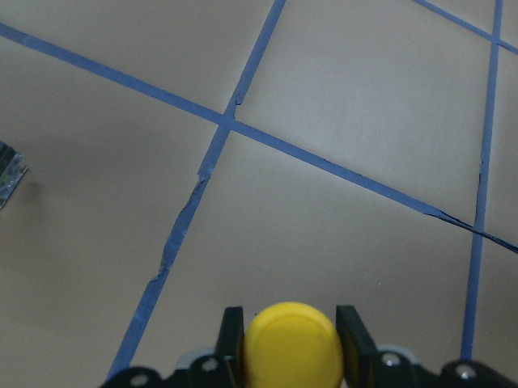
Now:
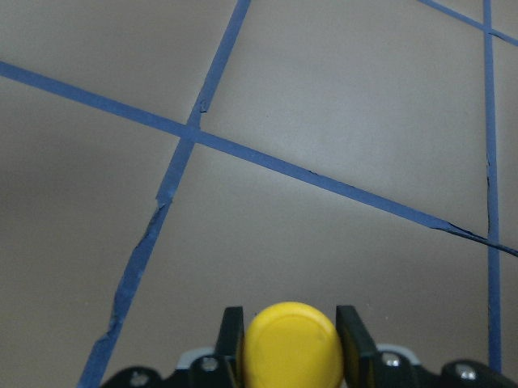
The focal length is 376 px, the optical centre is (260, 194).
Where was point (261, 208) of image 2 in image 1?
[282, 188]
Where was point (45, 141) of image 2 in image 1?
[112, 122]
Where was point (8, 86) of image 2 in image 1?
[82, 75]
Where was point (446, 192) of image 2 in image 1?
[441, 184]
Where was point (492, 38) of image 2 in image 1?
[499, 48]
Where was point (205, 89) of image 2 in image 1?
[240, 85]
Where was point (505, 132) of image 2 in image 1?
[500, 135]
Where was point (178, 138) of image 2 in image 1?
[217, 125]
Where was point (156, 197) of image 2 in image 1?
[198, 173]
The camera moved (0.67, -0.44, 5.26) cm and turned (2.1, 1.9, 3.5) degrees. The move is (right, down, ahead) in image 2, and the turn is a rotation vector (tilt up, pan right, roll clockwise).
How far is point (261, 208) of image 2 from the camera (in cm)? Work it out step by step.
Match in image 1: (282, 188)
Lens distortion: small
Without the rotation = (282, 188) rotated by (-2.1, -1.9, -3.5) degrees = (270, 201)
Parallax in x = 270 - 261 = 9 px, too small to triangulate
Depth by eye ≈ 24.8 cm
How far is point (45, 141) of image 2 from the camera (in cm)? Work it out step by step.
Match in image 1: (112, 122)
Lens distortion: small
Without the rotation = (112, 122) rotated by (-2.1, -1.9, -3.5) degrees = (95, 145)
Parallax in x = 95 - 45 = 50 px
Pixels from centre = 95 - 260 = -165 px
Depth = (focal length · move right - pixels from centre · move ahead) / parallax = (376 · 0.67 - (-165) · 5.26) / 50 = (251.92 - (-867.9)) / 50 = 1119.82 / 50 = 22.4 cm
